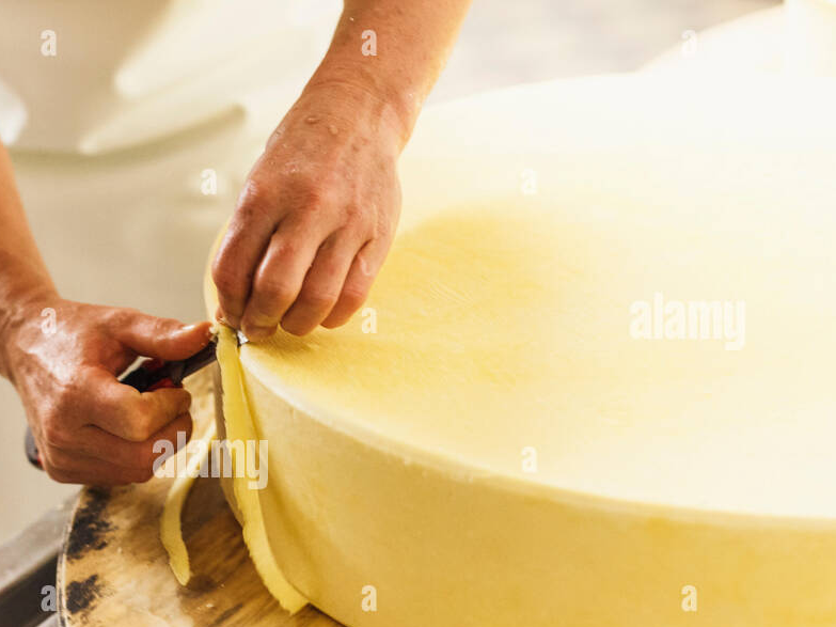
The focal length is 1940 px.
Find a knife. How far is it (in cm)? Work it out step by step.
Position in the image: (148, 379)
Endpoints: (24, 449), (239, 332)
Apparent size = √((239 − 24)² + (449 − 332)²) = 245 px
Real size ≈ 14.9 cm
Distance = focal length × real size ÷ apparent size = 1940 × 14.9 ÷ 245 = 118.0 cm
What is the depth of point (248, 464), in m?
1.141
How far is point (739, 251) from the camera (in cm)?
112.0
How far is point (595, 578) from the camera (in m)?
1.002
